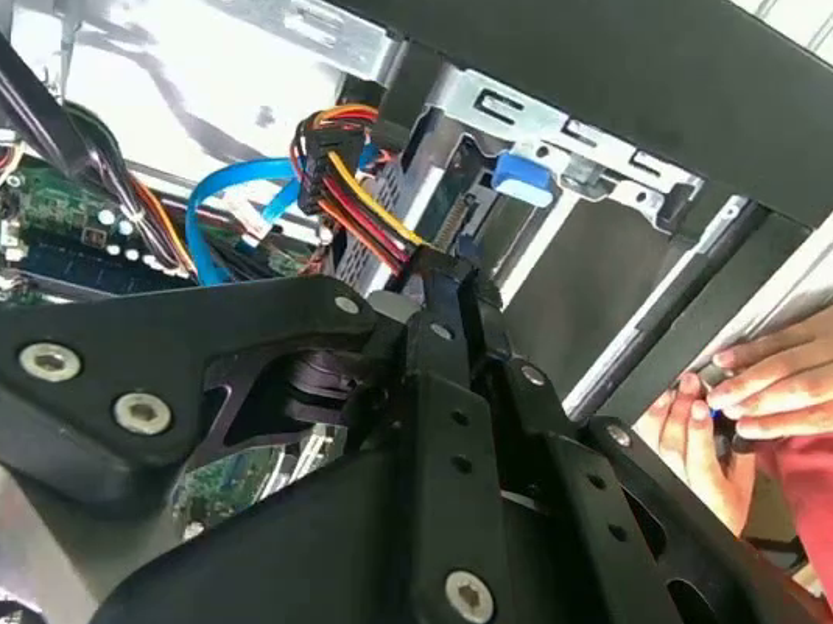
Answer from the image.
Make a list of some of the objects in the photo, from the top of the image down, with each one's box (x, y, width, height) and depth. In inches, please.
- green circuit board: [16, 167, 221, 82]; 12.1 in
- blue cable: [262, 179, 39, 44]; 10.4 in
- green circuit board: [174, 447, 105, 82]; 18.2 in

